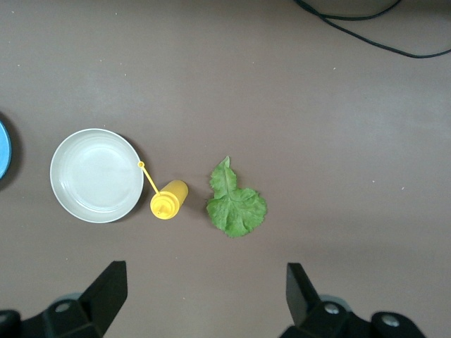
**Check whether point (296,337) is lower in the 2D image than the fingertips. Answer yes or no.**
Yes

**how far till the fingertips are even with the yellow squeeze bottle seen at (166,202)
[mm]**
265

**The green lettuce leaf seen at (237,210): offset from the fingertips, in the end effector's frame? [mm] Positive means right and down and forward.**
(35, 72, 398)

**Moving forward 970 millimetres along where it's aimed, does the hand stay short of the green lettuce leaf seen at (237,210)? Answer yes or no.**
No

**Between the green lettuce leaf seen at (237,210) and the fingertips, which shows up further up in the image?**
The green lettuce leaf seen at (237,210)

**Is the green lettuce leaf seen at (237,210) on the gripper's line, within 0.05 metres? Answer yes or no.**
No

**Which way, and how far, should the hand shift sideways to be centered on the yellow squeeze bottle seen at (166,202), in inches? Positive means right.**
-3.2

